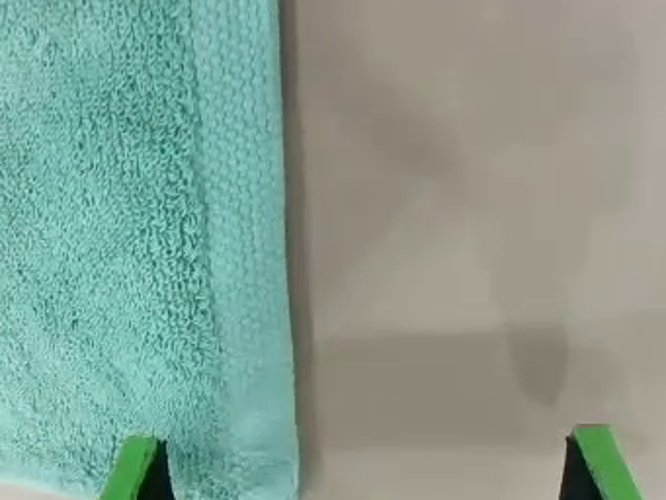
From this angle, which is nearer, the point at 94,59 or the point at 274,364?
the point at 94,59

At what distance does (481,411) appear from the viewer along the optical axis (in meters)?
0.155

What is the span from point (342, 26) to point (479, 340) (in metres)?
0.071

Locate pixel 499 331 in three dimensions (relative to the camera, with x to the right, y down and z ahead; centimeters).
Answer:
(3.5, 1.7, 14.8)

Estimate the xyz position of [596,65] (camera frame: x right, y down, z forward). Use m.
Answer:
(0.050, -0.035, 0.125)

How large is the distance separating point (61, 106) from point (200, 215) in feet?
0.124

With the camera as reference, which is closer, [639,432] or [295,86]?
[295,86]

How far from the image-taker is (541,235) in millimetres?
139

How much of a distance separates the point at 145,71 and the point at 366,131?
0.149 ft

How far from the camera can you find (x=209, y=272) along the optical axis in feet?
0.486

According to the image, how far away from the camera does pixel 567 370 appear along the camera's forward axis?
0.149m

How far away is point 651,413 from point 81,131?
0.142 m

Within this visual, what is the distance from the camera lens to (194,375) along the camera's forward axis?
157mm

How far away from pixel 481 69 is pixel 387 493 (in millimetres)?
102

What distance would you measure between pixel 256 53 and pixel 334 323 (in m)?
0.058

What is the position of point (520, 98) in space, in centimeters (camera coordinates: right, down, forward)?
(3.6, -2.9, 13.0)

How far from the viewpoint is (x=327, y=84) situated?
0.133 metres

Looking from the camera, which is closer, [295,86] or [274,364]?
[295,86]

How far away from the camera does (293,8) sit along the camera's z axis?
0.128 meters

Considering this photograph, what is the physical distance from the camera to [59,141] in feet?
0.464

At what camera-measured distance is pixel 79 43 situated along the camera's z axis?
0.439ft
